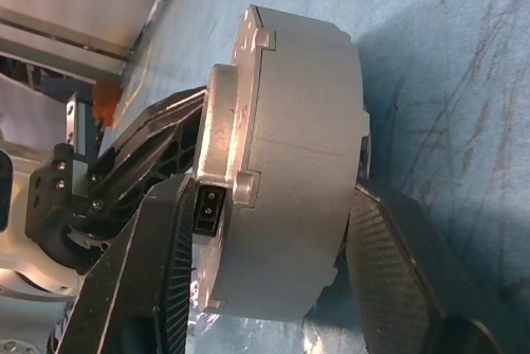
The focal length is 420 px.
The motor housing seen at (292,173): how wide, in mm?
Just about 38 mm.
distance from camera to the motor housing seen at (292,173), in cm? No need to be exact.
It's about 9 cm away.
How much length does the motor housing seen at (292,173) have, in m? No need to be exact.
Probably 0.09 m.
